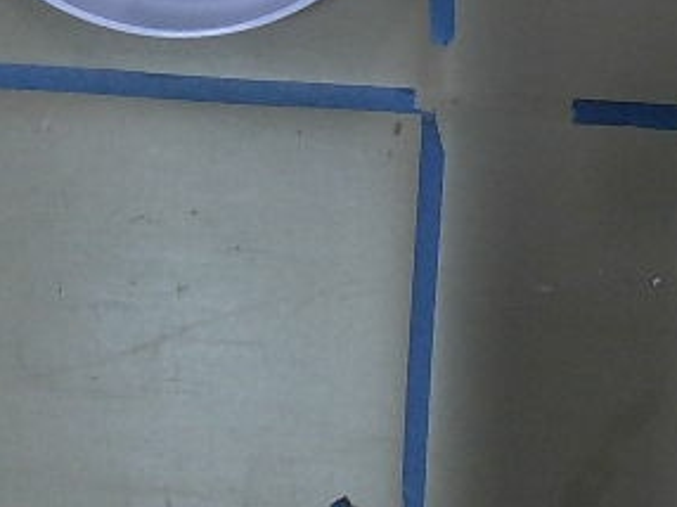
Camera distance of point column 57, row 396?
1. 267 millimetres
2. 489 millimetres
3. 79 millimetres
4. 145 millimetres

2.

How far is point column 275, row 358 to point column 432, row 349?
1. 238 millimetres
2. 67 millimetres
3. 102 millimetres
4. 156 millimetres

2.

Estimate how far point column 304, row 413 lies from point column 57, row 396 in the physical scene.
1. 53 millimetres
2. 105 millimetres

2.

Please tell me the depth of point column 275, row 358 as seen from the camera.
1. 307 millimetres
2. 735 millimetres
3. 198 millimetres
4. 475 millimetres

4.

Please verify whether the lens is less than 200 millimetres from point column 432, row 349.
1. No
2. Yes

1.

